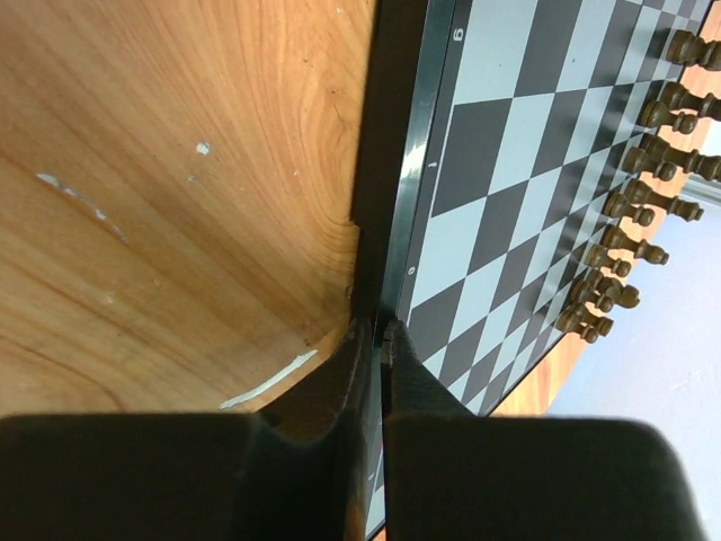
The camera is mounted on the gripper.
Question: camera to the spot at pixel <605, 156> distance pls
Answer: 10 in.

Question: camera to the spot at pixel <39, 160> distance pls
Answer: 3 in.

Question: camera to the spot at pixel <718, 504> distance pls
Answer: 22 in.

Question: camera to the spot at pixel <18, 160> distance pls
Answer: 3 in.

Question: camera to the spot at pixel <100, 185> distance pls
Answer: 3 in.

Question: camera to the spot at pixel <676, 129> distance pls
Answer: 11 in.

